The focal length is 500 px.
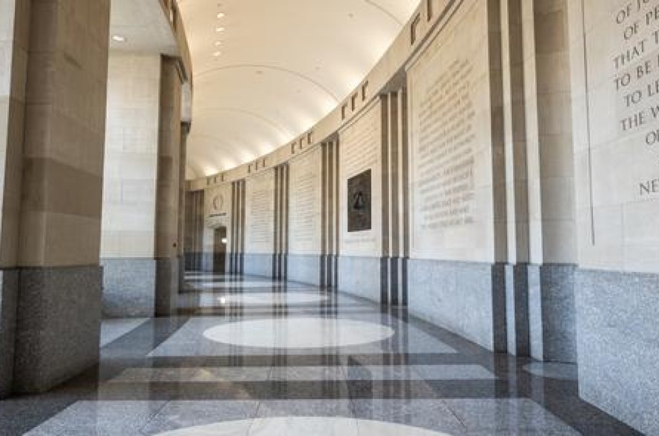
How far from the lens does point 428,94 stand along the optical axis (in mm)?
8375

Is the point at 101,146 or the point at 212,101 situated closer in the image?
the point at 101,146

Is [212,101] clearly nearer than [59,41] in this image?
No

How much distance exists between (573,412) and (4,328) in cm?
420

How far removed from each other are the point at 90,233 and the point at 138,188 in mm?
3968

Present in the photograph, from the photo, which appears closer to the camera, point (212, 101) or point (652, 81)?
point (652, 81)

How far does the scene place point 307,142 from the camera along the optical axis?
55.4 feet

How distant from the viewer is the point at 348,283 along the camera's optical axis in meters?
13.3

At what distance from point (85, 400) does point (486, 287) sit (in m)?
4.34

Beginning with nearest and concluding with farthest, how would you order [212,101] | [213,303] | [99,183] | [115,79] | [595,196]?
[595,196] < [99,183] < [115,79] < [213,303] < [212,101]

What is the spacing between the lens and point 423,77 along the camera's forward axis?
8.61 m

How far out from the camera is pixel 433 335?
6.68 m

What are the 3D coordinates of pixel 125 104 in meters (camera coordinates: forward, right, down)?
(8.82, -3.61, -1.99)

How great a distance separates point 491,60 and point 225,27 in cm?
819

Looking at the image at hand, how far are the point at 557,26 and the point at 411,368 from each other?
4007 mm

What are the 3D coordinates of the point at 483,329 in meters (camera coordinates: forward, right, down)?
(6.01, 1.85, 1.34)

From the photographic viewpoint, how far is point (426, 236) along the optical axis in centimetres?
832

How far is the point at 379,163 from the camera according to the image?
442 inches

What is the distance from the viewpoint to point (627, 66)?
11.1 ft

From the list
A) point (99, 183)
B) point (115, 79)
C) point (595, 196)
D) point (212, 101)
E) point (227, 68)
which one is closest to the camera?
point (595, 196)

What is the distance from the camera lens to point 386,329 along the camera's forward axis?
7.18 metres

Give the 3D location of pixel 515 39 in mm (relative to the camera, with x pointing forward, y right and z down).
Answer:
(5879, 2191, -2104)

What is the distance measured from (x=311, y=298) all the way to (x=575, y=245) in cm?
742
